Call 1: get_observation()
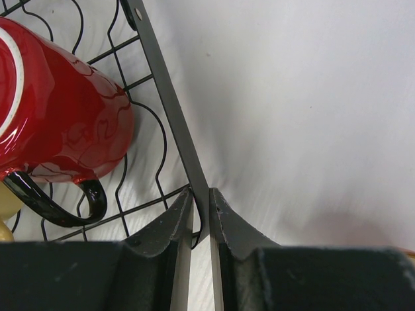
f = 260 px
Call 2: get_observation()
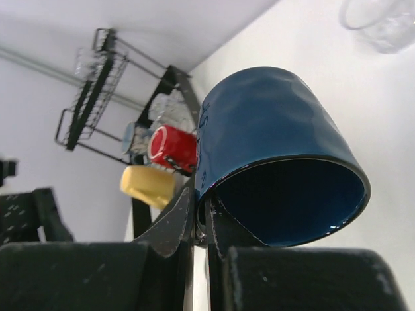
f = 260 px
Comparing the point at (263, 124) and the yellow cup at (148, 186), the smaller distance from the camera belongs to the point at (263, 124).
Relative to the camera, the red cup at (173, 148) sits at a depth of 19.9 inches.
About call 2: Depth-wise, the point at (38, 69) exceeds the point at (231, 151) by 27.7 inches.
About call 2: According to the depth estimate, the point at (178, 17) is 23.6 inches from the camera.
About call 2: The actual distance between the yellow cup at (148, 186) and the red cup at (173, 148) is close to 4.3 inches.
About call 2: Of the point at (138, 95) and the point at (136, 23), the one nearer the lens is the point at (136, 23).
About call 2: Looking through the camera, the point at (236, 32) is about 24.4 inches away.
